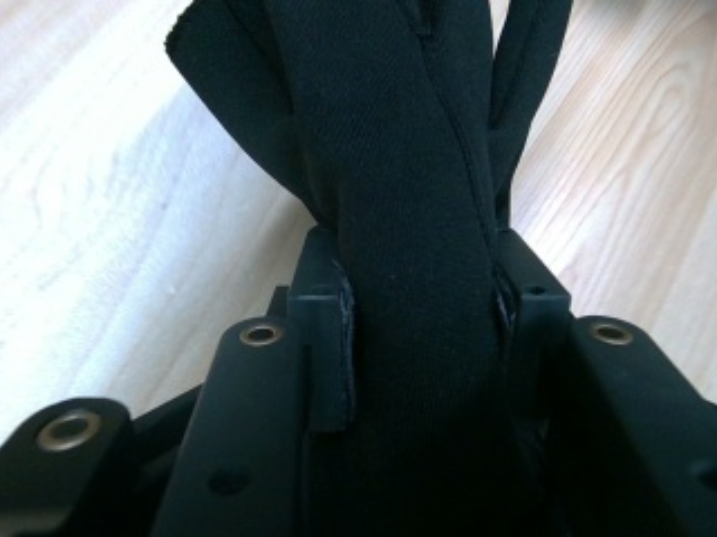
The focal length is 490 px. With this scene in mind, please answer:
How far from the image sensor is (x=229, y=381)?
6.7 centimetres

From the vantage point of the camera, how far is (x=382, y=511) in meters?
0.085

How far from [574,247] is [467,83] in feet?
0.383

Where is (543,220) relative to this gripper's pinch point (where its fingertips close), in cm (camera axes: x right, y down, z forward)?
(5.7, -2.1, 7.3)

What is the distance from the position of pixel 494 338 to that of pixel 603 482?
29 mm

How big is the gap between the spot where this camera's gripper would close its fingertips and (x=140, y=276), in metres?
0.093

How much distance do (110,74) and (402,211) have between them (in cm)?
13.6

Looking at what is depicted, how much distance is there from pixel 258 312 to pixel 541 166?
0.122 m

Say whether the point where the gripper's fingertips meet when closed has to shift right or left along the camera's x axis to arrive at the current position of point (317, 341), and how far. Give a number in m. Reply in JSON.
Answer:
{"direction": "left", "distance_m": 0.021}

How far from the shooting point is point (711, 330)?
0.186 meters

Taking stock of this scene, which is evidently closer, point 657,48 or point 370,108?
point 370,108

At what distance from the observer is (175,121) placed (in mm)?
168

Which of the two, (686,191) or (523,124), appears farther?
(686,191)

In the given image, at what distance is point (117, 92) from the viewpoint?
167mm

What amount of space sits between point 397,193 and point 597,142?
14.9 centimetres

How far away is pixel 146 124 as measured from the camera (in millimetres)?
166

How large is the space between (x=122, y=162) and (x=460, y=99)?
4.79 inches

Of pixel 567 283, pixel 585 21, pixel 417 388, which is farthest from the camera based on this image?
pixel 585 21

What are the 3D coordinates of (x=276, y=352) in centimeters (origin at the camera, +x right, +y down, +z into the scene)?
(-1.2, 1.3, 7.4)

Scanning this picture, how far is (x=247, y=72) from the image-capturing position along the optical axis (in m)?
0.095

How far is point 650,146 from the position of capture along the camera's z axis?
202 millimetres

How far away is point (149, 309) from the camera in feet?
0.501

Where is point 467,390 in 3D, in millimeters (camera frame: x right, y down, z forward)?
(19, 21, 83)

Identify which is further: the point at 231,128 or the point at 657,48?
the point at 657,48

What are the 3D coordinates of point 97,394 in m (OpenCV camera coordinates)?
(-0.077, 0.037, 0.145)

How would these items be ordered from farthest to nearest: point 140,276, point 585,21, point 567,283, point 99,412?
point 585,21 > point 567,283 > point 140,276 > point 99,412

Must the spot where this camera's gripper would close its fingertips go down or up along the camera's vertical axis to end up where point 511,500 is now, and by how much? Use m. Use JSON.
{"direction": "down", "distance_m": 0.038}
